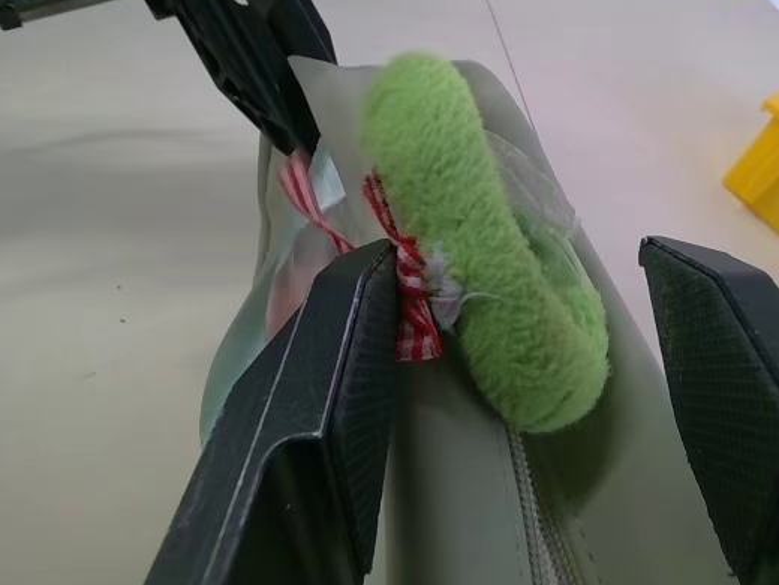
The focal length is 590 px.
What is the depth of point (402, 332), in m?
0.092
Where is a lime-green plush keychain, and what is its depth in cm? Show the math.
Pixel: (532, 333)
Edges: (401, 57), (576, 420)
Apparent span = √((576 − 401)² + (420 − 57)²) = 403 px
True span ≈ 6.6 cm
Distance = focal length × true span ÷ apparent span = 590 × 6.6 ÷ 403 = 9.7 cm
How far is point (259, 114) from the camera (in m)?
0.168
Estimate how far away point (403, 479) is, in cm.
8.7
